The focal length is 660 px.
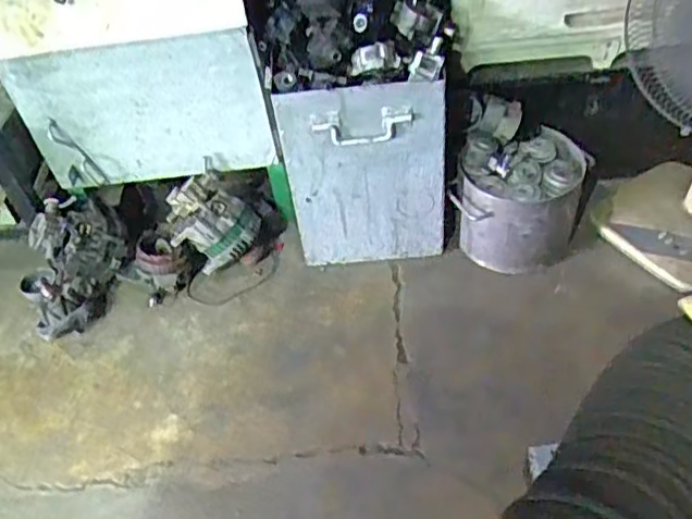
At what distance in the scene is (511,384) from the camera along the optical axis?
124.9cm

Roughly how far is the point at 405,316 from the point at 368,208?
23.5 centimetres

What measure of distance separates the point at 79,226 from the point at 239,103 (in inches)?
16.56

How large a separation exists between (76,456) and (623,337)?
1.063m

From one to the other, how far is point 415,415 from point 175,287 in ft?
1.963

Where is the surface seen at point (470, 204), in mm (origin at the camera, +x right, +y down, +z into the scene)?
(248, -110, 1320)

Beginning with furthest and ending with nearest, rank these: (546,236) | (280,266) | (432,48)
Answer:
(280,266) → (546,236) → (432,48)

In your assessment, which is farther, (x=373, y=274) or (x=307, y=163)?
(x=373, y=274)

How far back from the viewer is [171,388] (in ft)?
4.294

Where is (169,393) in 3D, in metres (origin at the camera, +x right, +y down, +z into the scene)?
(-0.348, 0.263, 1.304)

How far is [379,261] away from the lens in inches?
57.76

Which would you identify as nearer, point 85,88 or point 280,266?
point 85,88

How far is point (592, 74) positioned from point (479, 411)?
27.17 inches

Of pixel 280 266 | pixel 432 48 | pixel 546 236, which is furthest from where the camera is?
pixel 280 266

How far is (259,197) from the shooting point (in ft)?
4.993

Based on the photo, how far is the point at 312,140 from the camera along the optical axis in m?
1.231

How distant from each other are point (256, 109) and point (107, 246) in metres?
0.431

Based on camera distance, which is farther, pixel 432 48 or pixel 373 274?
pixel 373 274

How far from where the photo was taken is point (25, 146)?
4.548ft

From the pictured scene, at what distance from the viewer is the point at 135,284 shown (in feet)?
4.731

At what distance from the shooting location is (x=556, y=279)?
4.494ft

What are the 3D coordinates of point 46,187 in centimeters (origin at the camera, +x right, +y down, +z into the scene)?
(-65.2, -15.6, 144.5)

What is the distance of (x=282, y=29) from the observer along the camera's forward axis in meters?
1.262
